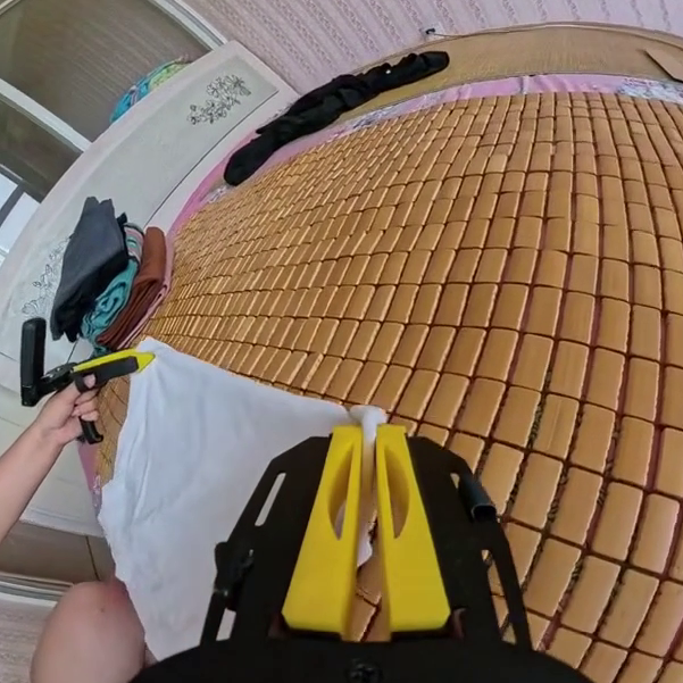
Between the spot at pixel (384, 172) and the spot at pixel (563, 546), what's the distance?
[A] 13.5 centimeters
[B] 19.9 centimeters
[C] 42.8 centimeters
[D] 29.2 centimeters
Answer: C
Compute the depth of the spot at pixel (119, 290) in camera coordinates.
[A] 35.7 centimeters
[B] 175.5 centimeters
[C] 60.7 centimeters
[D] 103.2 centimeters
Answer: C
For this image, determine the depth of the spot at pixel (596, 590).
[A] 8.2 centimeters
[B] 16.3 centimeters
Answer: A
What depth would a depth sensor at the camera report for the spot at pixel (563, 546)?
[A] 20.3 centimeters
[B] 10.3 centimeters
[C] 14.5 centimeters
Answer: B
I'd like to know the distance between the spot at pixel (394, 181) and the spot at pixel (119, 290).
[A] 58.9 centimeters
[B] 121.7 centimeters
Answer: A
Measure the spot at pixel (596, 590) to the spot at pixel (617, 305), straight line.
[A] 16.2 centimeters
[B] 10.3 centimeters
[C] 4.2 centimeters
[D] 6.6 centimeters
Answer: A
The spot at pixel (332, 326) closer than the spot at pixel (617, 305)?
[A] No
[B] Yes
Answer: A
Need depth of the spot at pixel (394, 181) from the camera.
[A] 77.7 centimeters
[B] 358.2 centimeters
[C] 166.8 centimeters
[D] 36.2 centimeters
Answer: D
